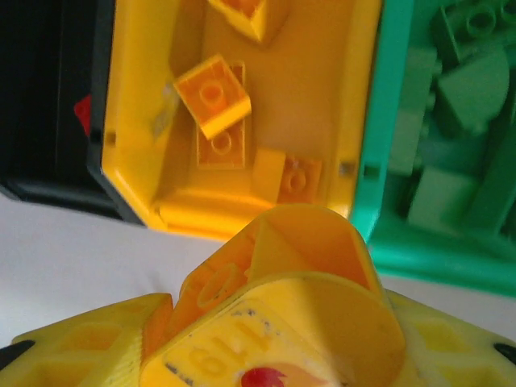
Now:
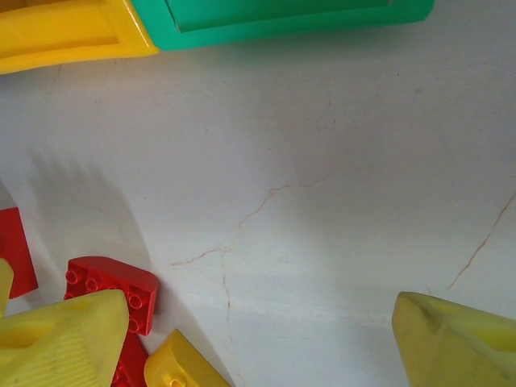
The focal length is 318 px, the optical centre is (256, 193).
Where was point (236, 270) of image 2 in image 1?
out of view
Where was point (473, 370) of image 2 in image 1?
on the gripper
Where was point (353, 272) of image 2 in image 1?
out of view
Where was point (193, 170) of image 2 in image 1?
hidden
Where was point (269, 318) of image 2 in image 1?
out of view
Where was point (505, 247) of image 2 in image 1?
out of view
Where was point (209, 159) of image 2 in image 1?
hidden
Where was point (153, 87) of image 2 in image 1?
hidden
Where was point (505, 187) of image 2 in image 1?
out of view
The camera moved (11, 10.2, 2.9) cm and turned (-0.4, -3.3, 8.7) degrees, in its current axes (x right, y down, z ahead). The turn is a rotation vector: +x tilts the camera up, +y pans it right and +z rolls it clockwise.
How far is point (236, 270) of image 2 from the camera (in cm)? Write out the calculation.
Match in image 1: out of view, so can't triangulate
Estimated depth ≈ 19.0 cm
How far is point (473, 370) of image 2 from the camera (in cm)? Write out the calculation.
Match in image 1: it moves with the camera, so can't triangulate
Estimated depth ≈ 6.2 cm
